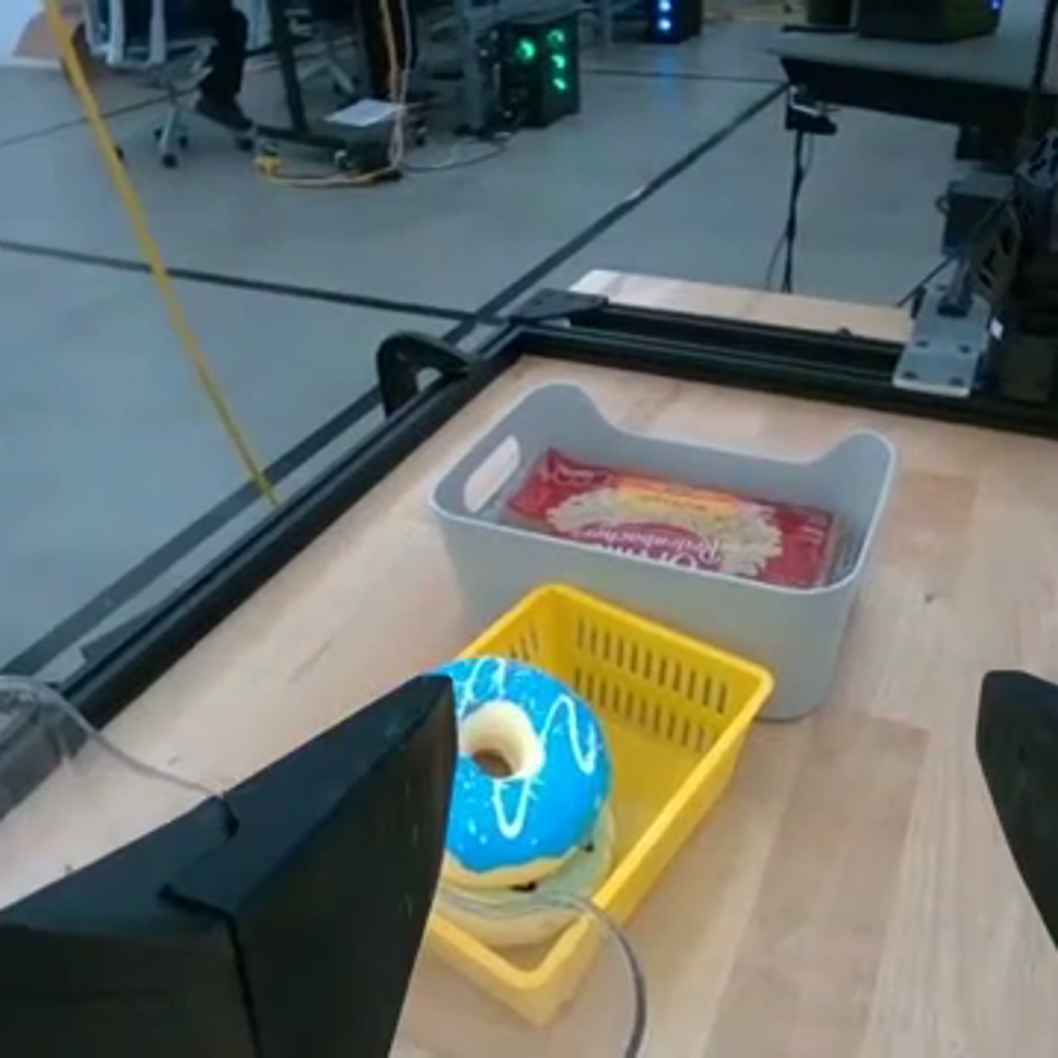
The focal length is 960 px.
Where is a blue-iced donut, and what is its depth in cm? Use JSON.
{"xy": [521, 812], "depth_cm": 30.7}
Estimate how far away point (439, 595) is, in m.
0.501
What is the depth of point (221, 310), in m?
2.960
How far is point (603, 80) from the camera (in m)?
5.290
